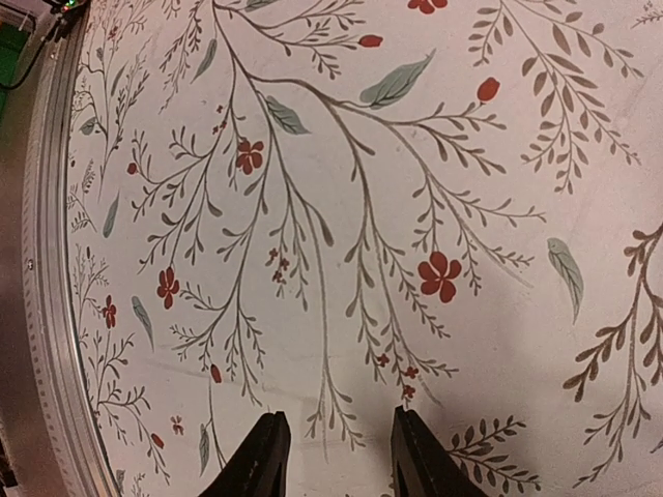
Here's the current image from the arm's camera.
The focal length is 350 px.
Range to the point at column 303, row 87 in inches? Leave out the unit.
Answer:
5.1
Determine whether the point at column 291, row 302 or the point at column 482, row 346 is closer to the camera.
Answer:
point at column 482, row 346
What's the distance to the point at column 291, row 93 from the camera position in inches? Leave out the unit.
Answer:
5.2
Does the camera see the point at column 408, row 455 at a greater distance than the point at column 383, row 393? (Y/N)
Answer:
N
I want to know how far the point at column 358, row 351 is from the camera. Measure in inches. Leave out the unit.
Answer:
4.4
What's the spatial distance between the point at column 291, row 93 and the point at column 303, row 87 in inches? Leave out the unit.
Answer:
0.2
